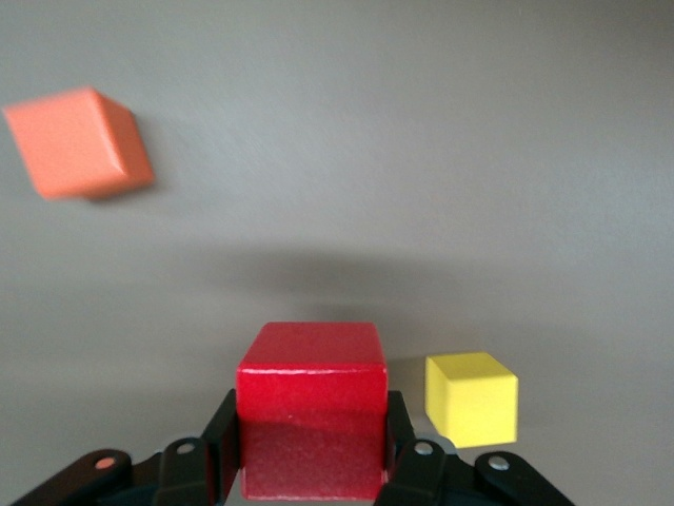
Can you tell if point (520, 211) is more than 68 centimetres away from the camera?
no
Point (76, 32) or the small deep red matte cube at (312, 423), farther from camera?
Point (76, 32) is farther.
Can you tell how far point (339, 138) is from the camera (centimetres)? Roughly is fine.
Roughly 29 centimetres from the viewpoint.
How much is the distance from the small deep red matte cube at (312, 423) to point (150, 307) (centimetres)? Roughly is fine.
About 20 centimetres.
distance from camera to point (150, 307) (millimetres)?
The depth is 291 millimetres.
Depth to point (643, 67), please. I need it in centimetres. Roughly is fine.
Maybe 31 centimetres.
